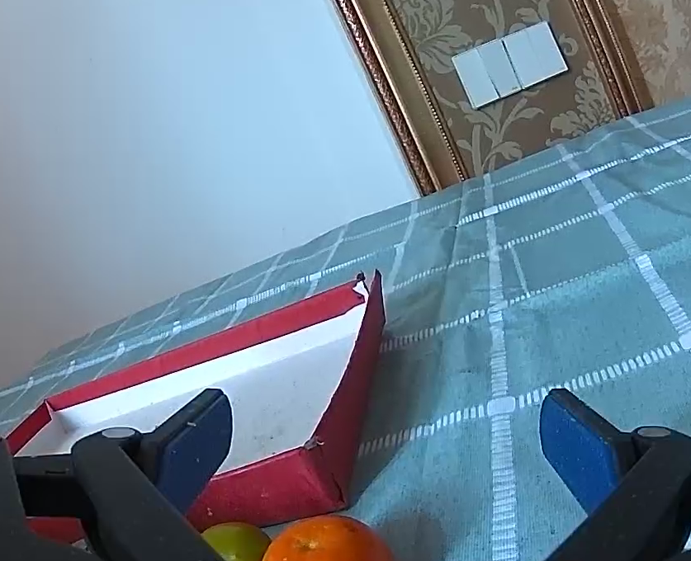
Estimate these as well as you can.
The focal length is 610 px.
far object point (500, 441) vs point (402, 560) = point (500, 441)
farther one between point (373, 454) and point (4, 429) = point (4, 429)
point (664, 464) depth estimate = 7.9 cm
far object point (388, 559) vs point (646, 398) = point (646, 398)
distance from point (664, 464) to point (646, 398) = 15.8 cm
point (373, 454) / point (4, 429) distance = 52.8 cm
spatial distance point (402, 560) to point (500, 441) = 6.7 cm
